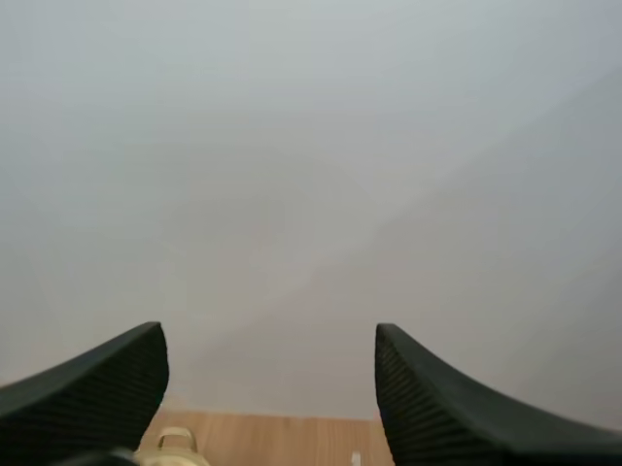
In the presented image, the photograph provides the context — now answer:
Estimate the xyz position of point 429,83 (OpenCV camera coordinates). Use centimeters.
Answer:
(11.1, -14.8, 35.9)

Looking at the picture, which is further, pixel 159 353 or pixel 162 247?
pixel 162 247

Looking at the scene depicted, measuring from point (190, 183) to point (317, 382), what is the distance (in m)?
0.344

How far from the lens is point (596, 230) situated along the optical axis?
413 mm

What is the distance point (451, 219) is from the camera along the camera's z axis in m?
0.424

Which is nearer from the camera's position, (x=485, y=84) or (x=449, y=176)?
(x=485, y=84)

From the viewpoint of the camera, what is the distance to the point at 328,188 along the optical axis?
0.421 metres

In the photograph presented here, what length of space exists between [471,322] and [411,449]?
1.477 feet

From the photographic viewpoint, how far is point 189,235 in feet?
1.532

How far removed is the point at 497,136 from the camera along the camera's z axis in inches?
14.83

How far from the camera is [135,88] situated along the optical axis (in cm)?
38.9

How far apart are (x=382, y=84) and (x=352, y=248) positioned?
0.186 m

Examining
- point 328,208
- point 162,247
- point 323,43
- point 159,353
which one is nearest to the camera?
point 159,353

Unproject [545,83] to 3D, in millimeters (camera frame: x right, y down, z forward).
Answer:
(218, -144, 349)

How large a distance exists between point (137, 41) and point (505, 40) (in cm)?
34.8

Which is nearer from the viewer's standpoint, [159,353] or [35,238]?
[159,353]

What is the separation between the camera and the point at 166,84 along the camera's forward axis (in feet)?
1.260

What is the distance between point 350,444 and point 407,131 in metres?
0.456

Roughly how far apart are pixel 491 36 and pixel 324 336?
398mm

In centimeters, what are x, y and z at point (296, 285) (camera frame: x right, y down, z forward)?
(-2.1, 6.3, 48.8)

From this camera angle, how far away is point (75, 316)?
554 millimetres

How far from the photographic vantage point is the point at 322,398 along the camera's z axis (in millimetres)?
582

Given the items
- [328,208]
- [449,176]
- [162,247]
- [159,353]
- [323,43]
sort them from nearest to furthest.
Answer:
1. [159,353]
2. [323,43]
3. [449,176]
4. [328,208]
5. [162,247]
